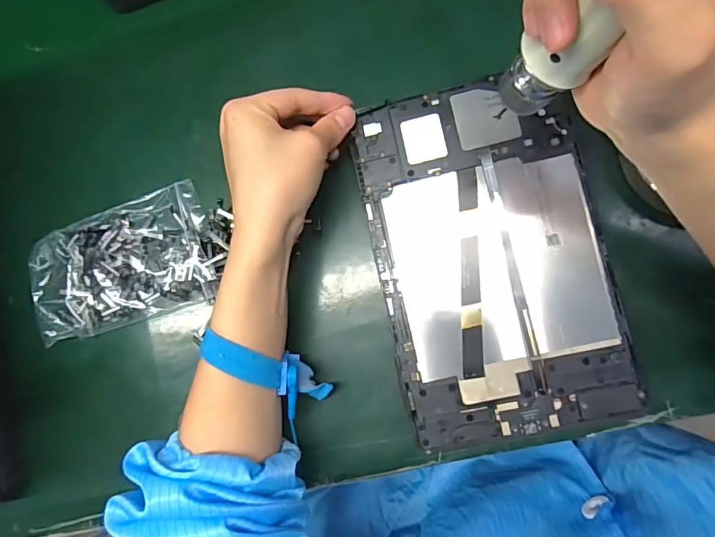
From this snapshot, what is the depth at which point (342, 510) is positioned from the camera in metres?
0.480

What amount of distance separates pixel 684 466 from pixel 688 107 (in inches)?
9.95

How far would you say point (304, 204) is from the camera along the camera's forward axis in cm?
29.7

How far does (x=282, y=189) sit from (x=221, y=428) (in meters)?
0.152

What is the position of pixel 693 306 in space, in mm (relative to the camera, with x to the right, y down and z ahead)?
(232, 26, 325)

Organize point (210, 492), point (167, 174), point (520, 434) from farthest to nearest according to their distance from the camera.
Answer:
1. point (167, 174)
2. point (520, 434)
3. point (210, 492)

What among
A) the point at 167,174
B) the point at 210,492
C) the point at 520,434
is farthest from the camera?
the point at 167,174

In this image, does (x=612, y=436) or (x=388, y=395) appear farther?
(x=612, y=436)

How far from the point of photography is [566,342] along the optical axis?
1.025ft

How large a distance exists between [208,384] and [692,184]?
11.10 inches

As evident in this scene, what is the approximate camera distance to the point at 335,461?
0.356m

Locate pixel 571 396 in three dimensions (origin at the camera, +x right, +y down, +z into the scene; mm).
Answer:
(140, 84, 308)

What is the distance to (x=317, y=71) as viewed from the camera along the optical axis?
14.75 inches

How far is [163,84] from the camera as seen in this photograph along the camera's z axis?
40.6cm

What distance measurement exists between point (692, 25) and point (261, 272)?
229mm

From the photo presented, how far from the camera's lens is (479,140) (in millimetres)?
328

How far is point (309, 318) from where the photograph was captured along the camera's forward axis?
1.203 feet

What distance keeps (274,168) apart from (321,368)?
16.0cm

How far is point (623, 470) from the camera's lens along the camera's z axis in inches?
13.72

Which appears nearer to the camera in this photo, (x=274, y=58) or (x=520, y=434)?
(x=520, y=434)

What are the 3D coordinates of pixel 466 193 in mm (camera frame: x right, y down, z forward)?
(76, -52, 328)

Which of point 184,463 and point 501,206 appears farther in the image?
point 501,206
